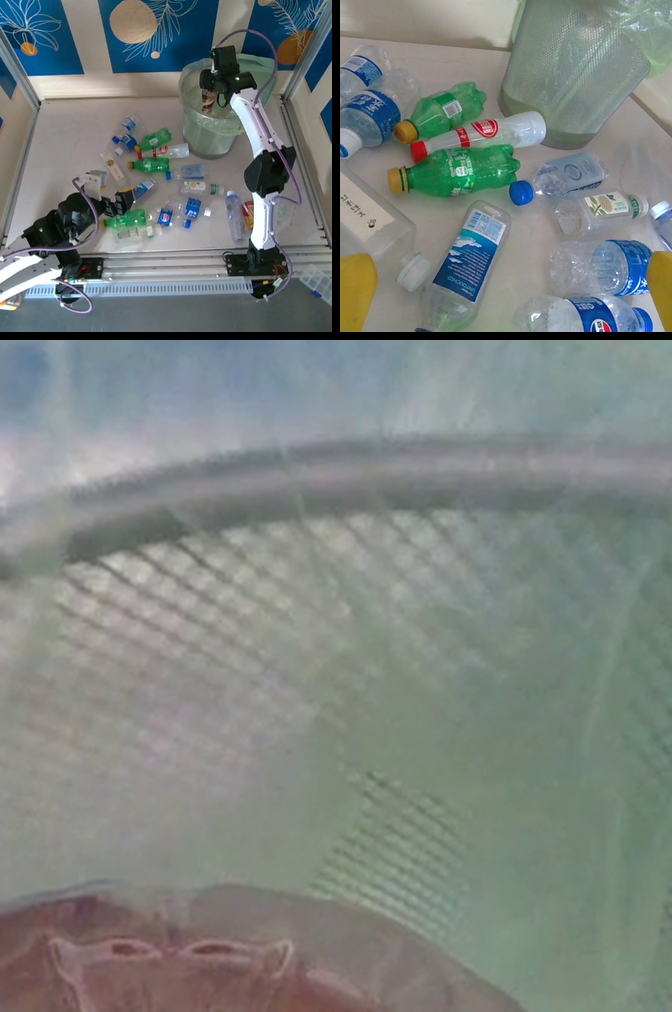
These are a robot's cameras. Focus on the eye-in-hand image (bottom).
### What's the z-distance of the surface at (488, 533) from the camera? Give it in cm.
12.9 centimeters

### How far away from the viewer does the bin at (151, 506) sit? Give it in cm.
12.0 centimeters

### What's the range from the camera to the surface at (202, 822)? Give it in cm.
15.0 centimeters

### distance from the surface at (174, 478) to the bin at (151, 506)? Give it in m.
0.004 meters

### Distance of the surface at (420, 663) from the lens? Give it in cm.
14.2 centimeters

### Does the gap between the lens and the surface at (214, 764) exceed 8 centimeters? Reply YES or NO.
YES

